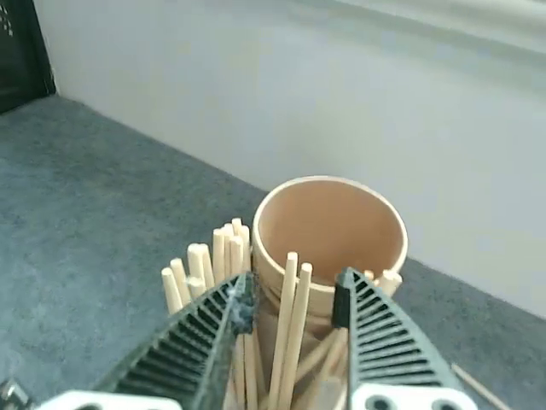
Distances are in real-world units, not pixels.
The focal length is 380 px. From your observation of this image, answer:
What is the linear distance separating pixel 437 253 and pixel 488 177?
0.341ft

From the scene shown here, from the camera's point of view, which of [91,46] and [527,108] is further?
[91,46]

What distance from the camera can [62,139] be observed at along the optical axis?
565mm

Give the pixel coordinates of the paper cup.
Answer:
[328,226]

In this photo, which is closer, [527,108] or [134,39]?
[527,108]

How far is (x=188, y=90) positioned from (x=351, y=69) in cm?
22.1

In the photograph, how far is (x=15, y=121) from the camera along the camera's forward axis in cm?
59.1

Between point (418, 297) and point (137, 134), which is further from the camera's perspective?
point (137, 134)

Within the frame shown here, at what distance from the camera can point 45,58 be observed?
1.979ft

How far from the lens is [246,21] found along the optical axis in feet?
1.29

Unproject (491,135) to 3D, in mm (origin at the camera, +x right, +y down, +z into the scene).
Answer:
(179, -59, 327)

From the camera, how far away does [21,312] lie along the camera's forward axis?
34.5 centimetres

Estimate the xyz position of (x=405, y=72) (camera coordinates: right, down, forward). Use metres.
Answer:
(0.109, -0.116, 0.337)

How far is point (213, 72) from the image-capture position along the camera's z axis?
0.45 m

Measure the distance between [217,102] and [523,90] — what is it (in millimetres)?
318

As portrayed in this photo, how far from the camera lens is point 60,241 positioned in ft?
1.36

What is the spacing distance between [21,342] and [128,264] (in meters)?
0.11

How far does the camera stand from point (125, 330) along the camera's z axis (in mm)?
341
